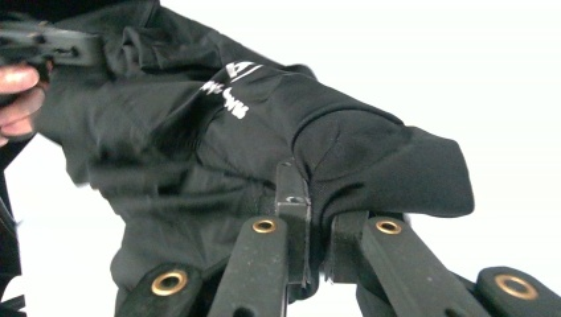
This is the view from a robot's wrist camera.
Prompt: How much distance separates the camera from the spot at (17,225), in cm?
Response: Approximately 36.3 cm

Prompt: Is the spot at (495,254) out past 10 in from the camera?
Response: No

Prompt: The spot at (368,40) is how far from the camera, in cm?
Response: Approximately 22.6 cm

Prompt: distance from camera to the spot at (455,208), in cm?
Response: Approximately 8.7 cm

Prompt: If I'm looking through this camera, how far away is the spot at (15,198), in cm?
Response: Approximately 40.5 cm

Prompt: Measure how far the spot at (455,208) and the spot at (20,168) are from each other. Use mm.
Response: Approximately 588 mm

